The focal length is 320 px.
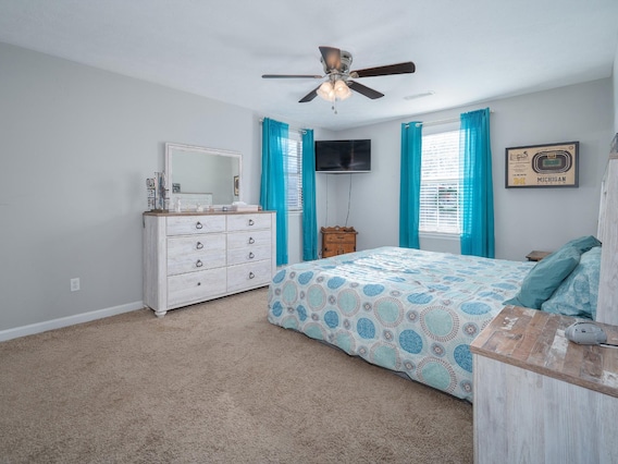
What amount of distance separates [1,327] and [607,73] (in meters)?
6.42

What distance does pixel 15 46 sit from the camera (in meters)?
2.89

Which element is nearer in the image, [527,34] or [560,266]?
[560,266]

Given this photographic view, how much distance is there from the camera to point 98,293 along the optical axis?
3.43 meters

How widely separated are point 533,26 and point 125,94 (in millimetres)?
3900

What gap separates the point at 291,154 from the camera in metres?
5.35

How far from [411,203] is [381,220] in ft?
2.31

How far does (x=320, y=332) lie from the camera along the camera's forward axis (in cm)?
260

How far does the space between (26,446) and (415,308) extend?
216 cm

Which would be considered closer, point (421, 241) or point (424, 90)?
point (424, 90)

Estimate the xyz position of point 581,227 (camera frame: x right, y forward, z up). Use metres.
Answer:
(3.20, 3.60, 0.06)

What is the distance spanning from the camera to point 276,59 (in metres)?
3.05

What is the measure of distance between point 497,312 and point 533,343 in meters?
0.67

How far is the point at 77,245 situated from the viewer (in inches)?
129

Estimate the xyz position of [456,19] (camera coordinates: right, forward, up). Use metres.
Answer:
(1.12, 2.36, 1.61)

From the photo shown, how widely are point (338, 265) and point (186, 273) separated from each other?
5.65 feet

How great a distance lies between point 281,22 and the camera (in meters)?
2.44

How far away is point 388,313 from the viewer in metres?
2.15

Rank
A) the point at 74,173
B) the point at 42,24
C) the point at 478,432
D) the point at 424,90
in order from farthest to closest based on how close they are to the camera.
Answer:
the point at 424,90 > the point at 74,173 > the point at 42,24 > the point at 478,432

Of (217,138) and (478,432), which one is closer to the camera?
(478,432)

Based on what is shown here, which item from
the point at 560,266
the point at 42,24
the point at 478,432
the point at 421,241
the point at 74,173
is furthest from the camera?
the point at 421,241

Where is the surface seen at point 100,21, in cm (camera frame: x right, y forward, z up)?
(-158, 249, 160)

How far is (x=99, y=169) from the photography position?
3386 millimetres
